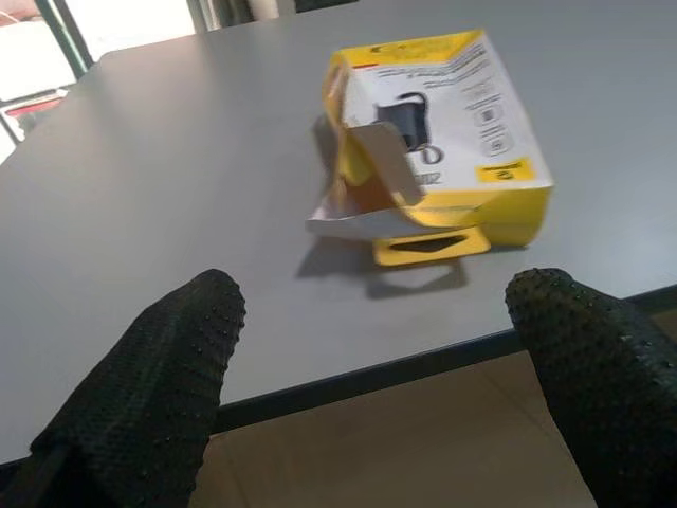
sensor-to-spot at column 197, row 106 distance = 42.7 centimeters
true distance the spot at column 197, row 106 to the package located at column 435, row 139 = 28.5 centimeters
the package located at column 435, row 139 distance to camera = 23.6 centimeters
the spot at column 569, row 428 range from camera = 7.5 centimeters
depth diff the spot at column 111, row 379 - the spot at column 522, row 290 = -3.4 centimeters
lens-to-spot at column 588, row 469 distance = 7.0 centimeters
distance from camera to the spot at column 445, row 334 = 18.0 centimeters
